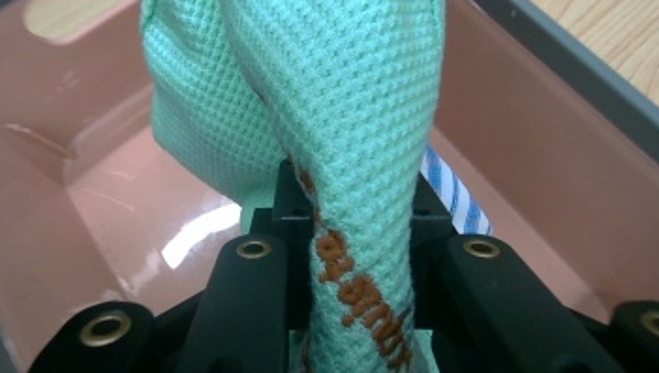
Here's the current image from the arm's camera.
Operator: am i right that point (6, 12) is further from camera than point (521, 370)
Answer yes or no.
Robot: Yes.
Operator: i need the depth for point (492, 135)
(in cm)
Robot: 17.9
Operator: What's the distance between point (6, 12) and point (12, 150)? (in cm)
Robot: 6.2
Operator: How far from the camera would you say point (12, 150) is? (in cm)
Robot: 18.2
